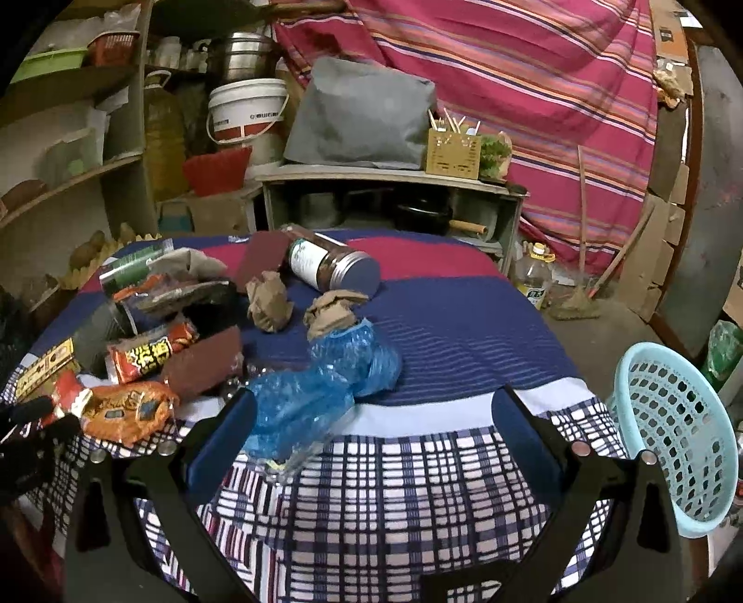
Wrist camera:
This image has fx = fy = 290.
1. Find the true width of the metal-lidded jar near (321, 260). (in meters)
Around 0.055 meters, I'd say.
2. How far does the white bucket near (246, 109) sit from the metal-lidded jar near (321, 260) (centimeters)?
Estimated: 82.9 centimeters.
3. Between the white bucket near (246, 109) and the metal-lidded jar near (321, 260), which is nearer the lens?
The metal-lidded jar is closer.
